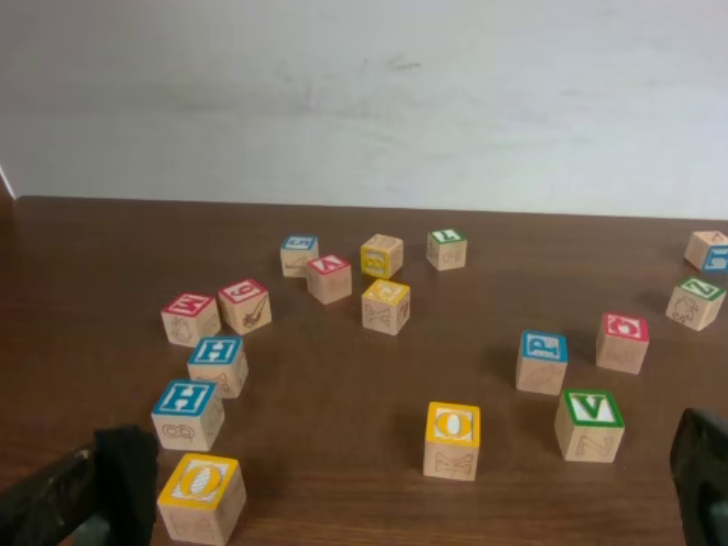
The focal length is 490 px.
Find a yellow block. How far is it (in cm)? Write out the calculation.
Position in the image: (202, 476)
Edges: (195, 508), (202, 454)
Size in the image = √((202 − 195)² + (508 − 454)²) = 54 px
Physical size ≈ 2.9 cm
Distance from the camera = focal length × physical size ÷ size in the image = 490 × 2.9 ÷ 54 = 26.3 cm
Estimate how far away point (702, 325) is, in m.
0.417
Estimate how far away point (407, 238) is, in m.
0.569
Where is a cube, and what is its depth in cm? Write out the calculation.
Position in the image: (451, 457)
Edges: (448, 479), (456, 403)
Size in the image = √((456 − 448)² + (479 − 403)²) = 76 px
Physical size ≈ 4.3 cm
Distance from the camera = focal length × physical size ÷ size in the image = 490 × 4.3 ÷ 76 = 27.7 cm
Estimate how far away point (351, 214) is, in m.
0.630
